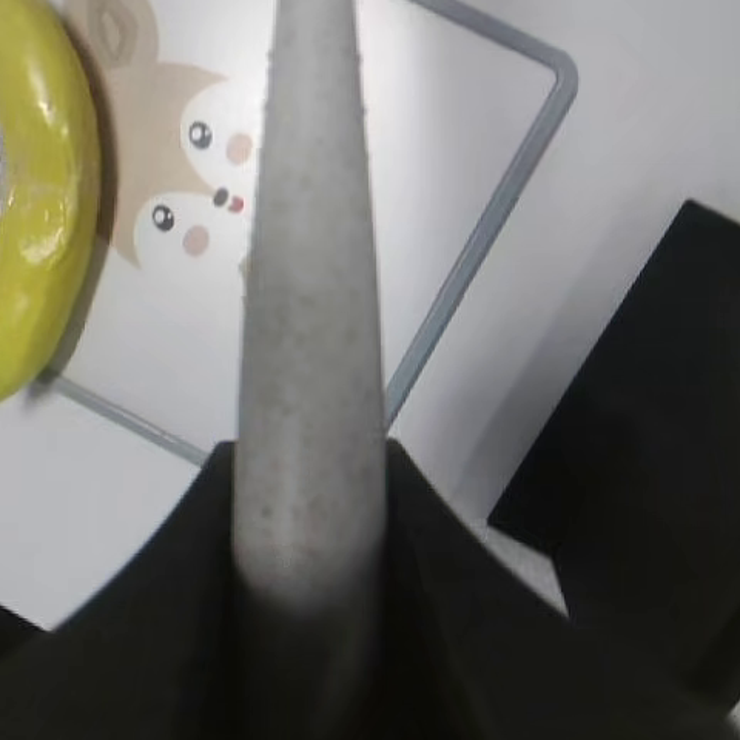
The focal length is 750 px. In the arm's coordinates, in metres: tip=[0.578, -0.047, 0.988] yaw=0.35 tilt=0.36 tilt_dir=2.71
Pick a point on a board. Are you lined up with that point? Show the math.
Board: at (498, 185)
Where the gripper would land: (426, 323)
Gap right in the picture ≈ 0.027 m
Gap up in the picture ≈ 0.055 m
Picture right, in the arm's axes = (cos(yaw), sin(yaw)) = (cos(0.35), sin(0.35)) = (0.939, 0.343)
Picture up, in the arm's axes = (-sin(yaw), cos(yaw)) = (-0.343, 0.939)
Move = gap right · picture right + gap up · picture up = 0.027 · (0.939, 0.343) + 0.055 · (-0.343, 0.939) = (0.006, 0.061) m
New position = tip + move = (0.578, -0.047) + (0.006, 0.061) = (0.584, 0.014) m
Distance to move = √(0.006² + 0.061²) = 0.061 m
Lined up (within 0.02 m)? 0.061 ≥ 0.02, so no
